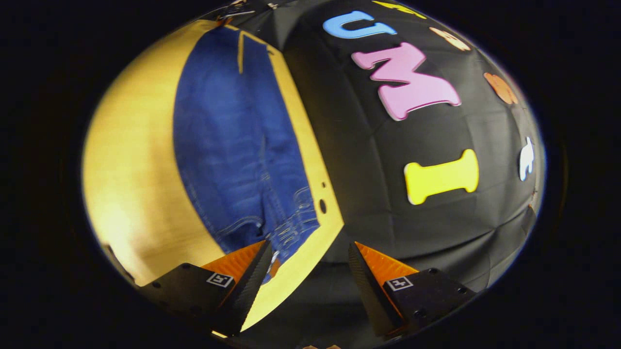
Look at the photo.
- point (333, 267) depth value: 604 mm
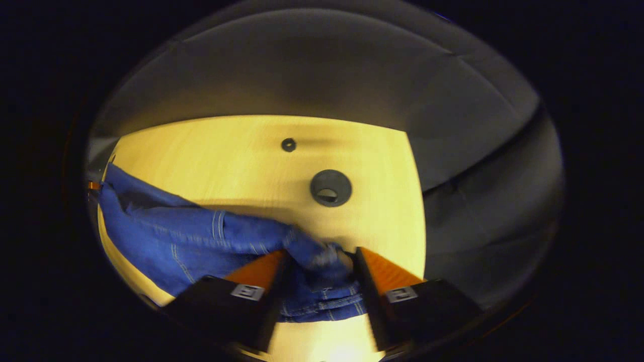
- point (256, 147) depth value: 285 mm
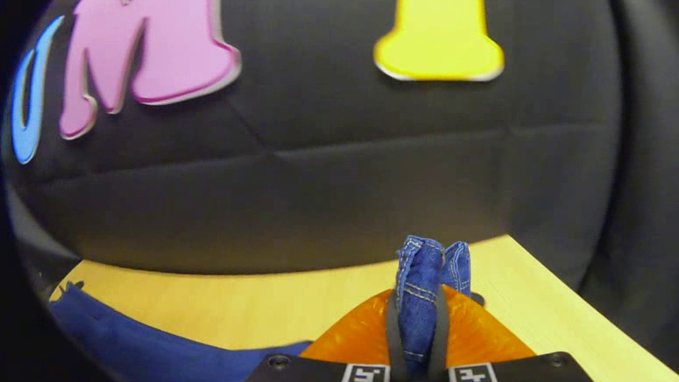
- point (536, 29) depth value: 235 mm
